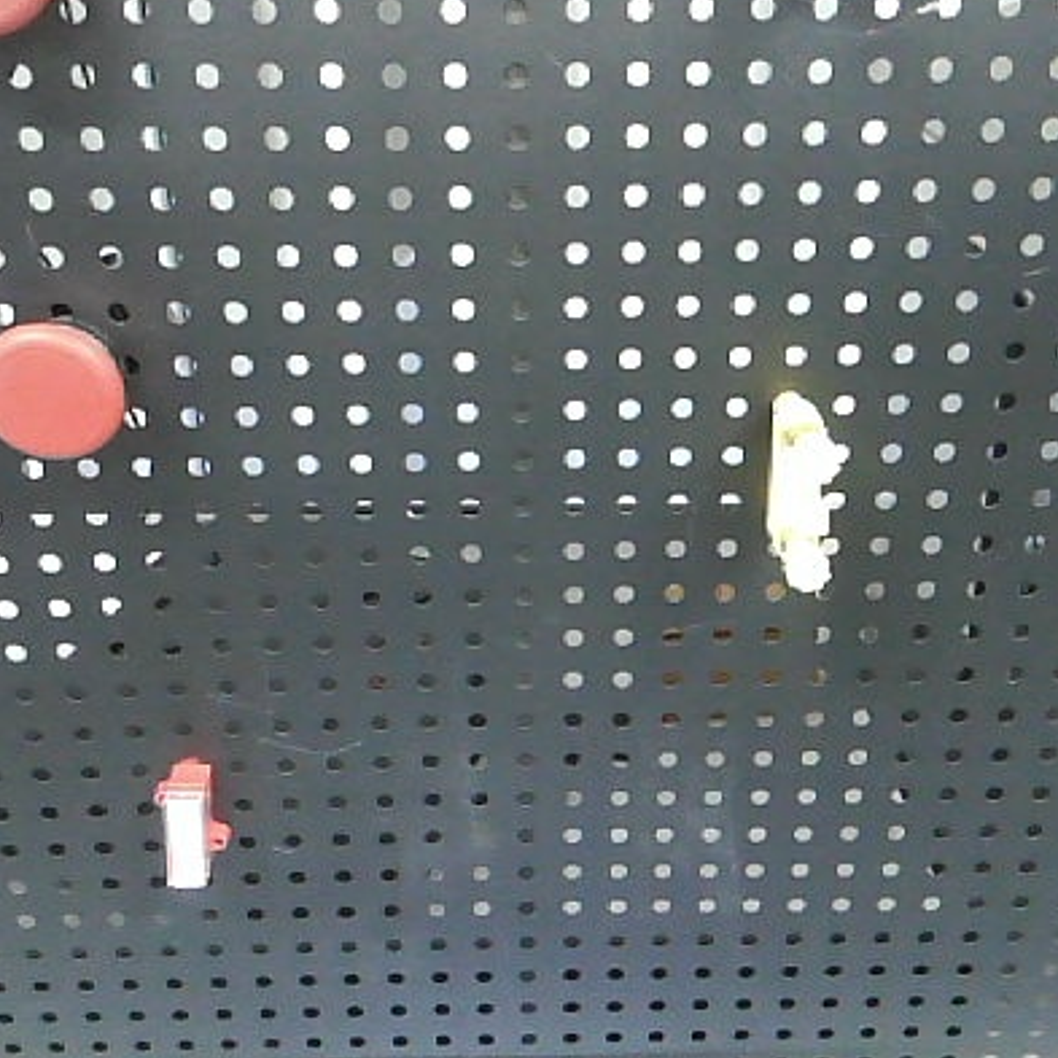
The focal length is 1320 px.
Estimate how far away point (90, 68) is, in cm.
34.1
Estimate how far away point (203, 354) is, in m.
0.371
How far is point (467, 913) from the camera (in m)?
0.469
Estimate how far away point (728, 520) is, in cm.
40.4
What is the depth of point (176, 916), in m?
0.468
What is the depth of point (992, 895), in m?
0.471
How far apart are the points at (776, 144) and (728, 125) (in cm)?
1.4
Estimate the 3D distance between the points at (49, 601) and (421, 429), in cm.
12.9
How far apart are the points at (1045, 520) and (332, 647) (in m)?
0.227
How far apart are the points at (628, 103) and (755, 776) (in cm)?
22.3
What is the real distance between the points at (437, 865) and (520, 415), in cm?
16.8
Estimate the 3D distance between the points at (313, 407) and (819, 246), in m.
0.150
